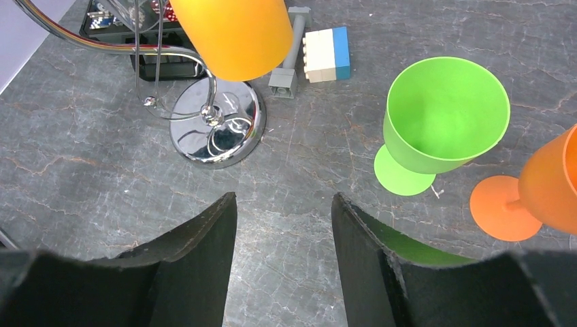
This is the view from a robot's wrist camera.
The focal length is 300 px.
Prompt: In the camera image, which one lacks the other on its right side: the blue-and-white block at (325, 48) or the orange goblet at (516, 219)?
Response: the orange goblet

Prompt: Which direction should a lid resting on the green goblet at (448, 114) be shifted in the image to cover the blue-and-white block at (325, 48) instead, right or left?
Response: left

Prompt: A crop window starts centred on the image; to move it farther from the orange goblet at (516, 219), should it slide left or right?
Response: left

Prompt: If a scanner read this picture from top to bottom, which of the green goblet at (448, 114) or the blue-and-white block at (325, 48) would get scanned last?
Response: the green goblet

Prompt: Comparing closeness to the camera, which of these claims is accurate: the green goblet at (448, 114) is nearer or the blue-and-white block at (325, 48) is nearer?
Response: the green goblet is nearer

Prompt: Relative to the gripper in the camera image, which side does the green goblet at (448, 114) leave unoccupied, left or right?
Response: left

